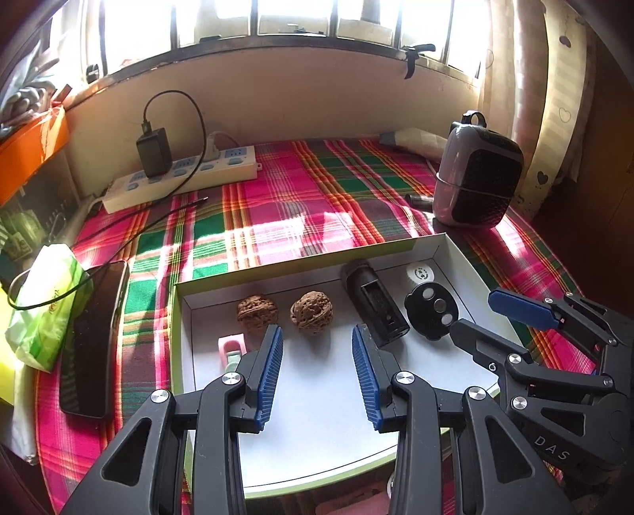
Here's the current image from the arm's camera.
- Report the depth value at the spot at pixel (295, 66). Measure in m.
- 0.311 m
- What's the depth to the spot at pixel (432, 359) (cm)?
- 16.4 cm
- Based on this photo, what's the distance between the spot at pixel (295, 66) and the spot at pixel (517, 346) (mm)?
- 468 mm
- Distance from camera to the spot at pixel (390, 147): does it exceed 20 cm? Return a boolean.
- True
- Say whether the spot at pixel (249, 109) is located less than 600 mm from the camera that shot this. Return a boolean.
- True
